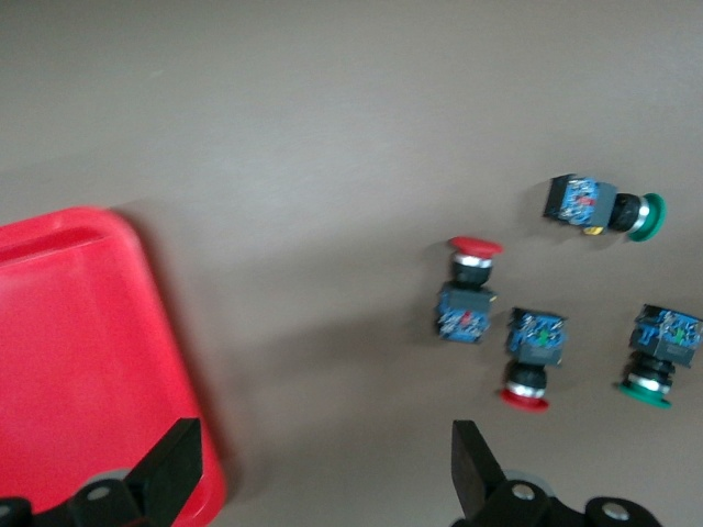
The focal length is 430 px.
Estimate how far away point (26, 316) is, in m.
0.329
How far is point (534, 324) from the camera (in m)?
0.329
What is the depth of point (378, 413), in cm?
35.7
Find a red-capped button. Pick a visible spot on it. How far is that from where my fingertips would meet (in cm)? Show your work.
Where the fingertips would meet: at (328, 429), depth ≈ 16.4 cm
Red-capped button: at (477, 247), depth ≈ 31.2 cm
Ahead = object depth - fingertip depth = 31.2 - 16.4 = 14.8 cm
Right of the fingertips ≈ 10.0 cm
Down from the fingertips ≈ -7.7 cm
Total distance = √(ahead² + right² + down²) = √(14.8² + 10.0² + (-7.7)²) = 19.5 cm
